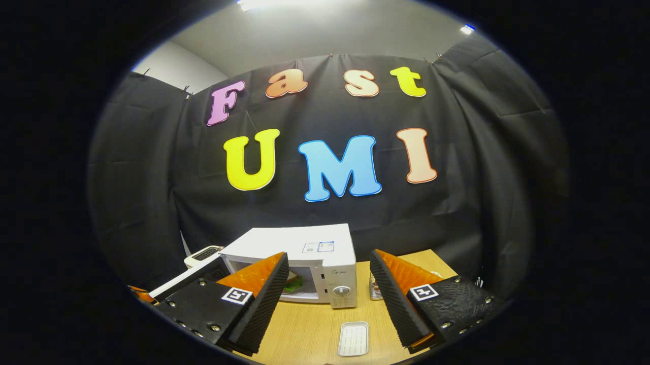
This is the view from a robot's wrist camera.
<question>how far away is pixel (296, 147) from the camera in this shot</question>
<answer>68.5 cm.</answer>
<question>Depth-wise, which is further back, pixel (234, 186) or pixel (300, 241)?</question>
<answer>Pixel (234, 186).</answer>
<question>Camera-to-pixel (283, 188) range?</question>
<answer>68.8 cm.</answer>
